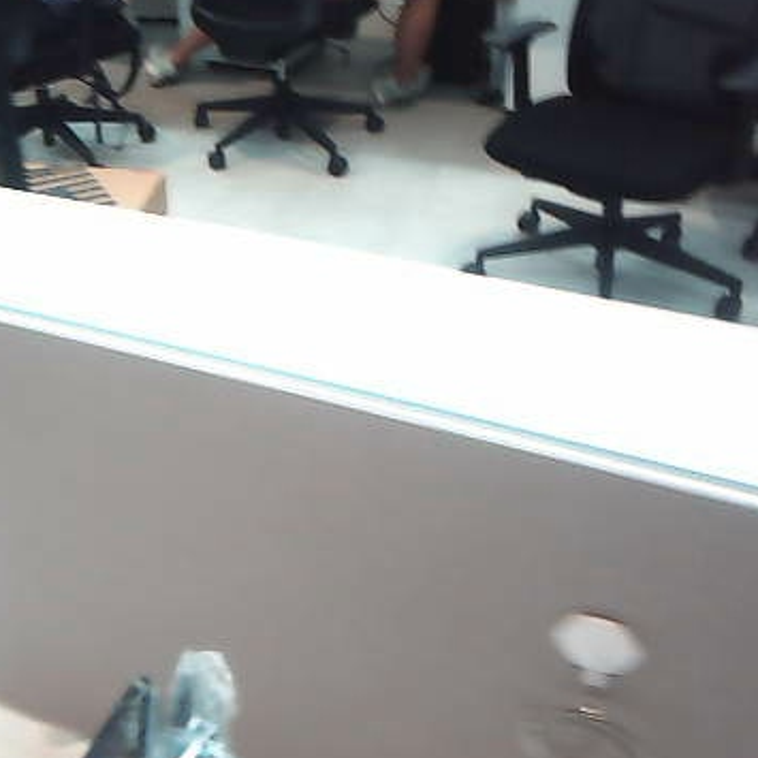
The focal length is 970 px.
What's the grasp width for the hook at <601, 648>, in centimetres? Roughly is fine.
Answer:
It measures about 4cm.
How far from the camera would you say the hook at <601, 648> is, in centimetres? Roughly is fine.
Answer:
Its depth is about 41cm.
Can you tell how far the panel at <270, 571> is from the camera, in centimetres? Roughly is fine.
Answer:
Close to 47cm.
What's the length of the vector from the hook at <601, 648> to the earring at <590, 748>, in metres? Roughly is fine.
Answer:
Somewhere around 0.07m.
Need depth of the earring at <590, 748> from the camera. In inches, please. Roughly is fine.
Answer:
Its depth is about 18in.
